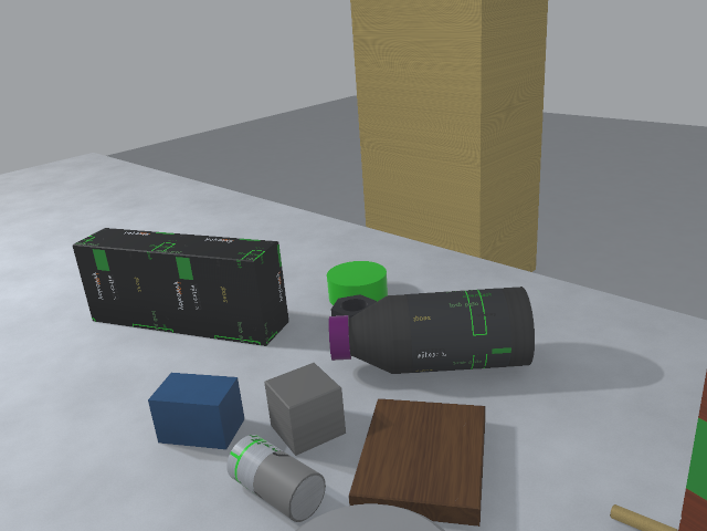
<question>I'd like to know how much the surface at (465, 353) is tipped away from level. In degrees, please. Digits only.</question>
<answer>85</answer>
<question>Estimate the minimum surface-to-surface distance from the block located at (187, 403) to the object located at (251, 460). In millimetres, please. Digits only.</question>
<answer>27</answer>
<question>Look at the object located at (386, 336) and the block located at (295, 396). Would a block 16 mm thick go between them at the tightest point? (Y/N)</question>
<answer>Y</answer>
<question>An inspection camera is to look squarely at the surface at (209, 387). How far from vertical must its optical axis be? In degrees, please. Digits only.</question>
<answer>0</answer>
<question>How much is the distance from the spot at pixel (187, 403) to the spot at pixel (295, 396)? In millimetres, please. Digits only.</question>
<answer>64</answer>
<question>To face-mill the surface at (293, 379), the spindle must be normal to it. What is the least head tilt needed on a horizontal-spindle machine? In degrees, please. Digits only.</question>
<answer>90</answer>
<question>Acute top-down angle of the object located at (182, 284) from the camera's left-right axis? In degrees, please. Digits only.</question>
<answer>21</answer>
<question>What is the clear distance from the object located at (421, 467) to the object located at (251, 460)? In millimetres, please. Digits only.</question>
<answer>14</answer>
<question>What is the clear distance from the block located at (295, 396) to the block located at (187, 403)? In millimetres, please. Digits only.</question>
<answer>19</answer>
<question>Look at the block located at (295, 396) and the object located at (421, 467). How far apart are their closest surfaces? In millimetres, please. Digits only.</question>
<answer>16</answer>
